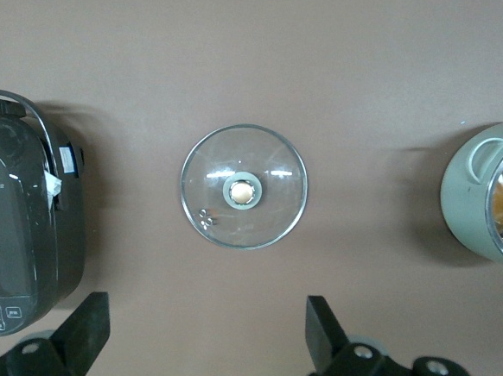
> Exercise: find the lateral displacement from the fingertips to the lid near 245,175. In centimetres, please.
right: 3.8
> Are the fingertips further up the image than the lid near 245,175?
no
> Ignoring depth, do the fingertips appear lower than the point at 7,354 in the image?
no
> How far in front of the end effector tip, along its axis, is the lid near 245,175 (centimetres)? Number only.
43.6
